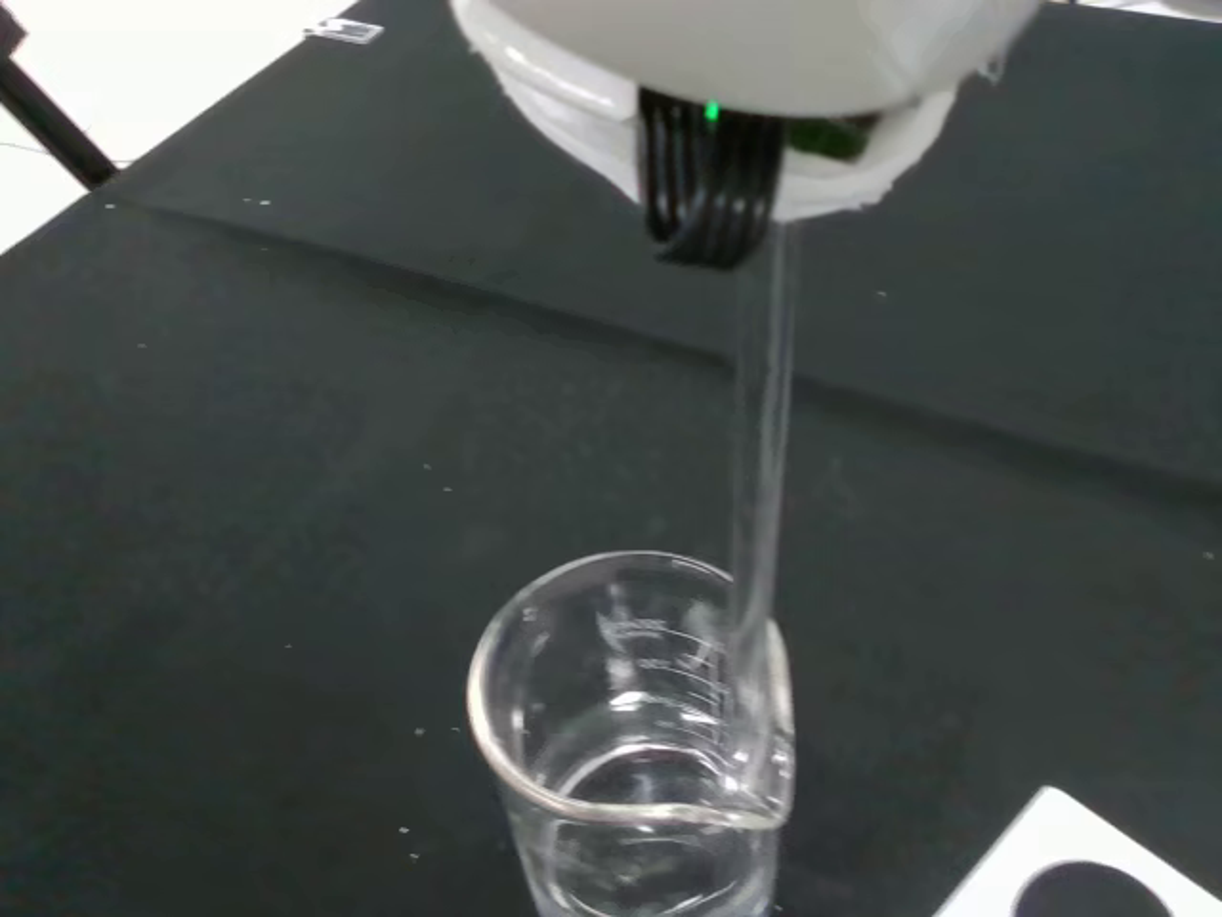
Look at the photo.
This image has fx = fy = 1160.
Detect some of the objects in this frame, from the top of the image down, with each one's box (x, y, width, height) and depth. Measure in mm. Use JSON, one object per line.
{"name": "clear glass beaker", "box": [468, 552, 326, 365], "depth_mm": 321}
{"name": "white card with black circle", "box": [936, 787, 286, 130], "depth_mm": 225}

